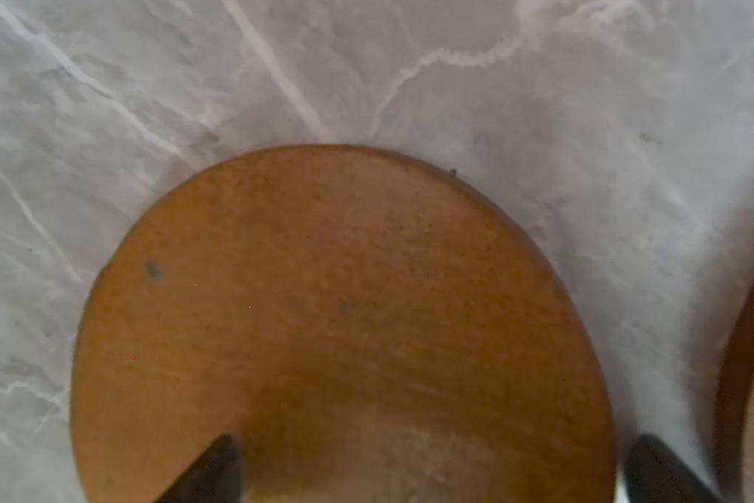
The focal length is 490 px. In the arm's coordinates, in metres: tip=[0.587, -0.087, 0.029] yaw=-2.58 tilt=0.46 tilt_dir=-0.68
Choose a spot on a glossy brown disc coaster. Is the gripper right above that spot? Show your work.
Glossy brown disc coaster: at (344, 301)
Going straight down, the gripper lands at: (432, 471)
Offset right in the picture ≈ -0.016 m
Offset up in the picture ≈ 0.031 m
Picture right, in the arm's axes = (cos(yaw), sin(yaw)) = (cos(-2.58), sin(-2.58)) = (-0.846, -0.533)
Picture up, in the arm's axes = (-sin(yaw), cos(yaw)) = (0.533, -0.846)
Move = offset right · picture right + offset up · picture up = -0.016 · (-0.846, -0.533) + 0.031 · (0.533, -0.846) = (0.030, -0.018) m
Goal = tip + move = (0.587, -0.087) + (0.030, -0.018) = (0.617, -0.105) m
Length of the move = √(0.030² + (-0.018)²) = 0.035 m
Lined up (within 0.02 m)? 0.035 ≥ 0.02, so no
